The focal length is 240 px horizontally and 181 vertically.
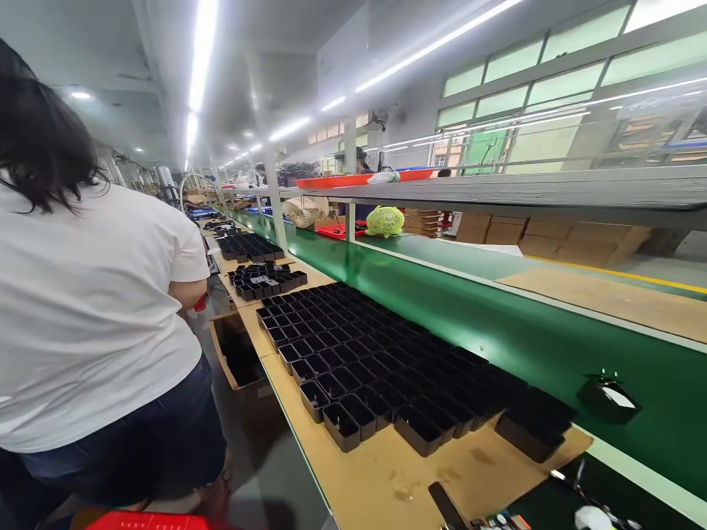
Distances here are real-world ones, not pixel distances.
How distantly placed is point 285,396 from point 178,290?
35.2 cm

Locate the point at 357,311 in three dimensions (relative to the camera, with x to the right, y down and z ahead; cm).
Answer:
(0.7, 16.2, 68.2)

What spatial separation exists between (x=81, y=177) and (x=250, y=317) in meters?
0.56

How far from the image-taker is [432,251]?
1.83 metres

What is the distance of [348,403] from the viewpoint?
44.6 centimetres

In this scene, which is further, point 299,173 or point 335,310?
point 299,173

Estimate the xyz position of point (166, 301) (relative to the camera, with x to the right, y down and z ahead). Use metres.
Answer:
(-0.333, 0.090, 0.372)

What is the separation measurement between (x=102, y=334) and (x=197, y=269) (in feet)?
0.71

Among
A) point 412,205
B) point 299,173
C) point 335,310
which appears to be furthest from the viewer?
point 299,173

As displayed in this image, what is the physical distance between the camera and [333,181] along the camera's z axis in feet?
2.66

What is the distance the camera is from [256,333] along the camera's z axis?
59.6 cm

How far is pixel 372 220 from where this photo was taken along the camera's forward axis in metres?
1.59

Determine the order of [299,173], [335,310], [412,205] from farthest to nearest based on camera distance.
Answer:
[299,173] > [412,205] > [335,310]

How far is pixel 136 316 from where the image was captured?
311 millimetres

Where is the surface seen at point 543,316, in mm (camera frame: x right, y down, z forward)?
(489, 183, 840)

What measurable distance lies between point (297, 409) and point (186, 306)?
0.36 metres

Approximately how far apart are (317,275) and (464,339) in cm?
51.5

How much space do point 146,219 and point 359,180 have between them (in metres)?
0.62

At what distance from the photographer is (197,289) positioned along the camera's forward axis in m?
0.48

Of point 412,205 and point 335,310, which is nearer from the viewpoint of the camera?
point 335,310

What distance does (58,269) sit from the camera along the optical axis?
217mm

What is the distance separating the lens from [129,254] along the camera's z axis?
0.28 meters
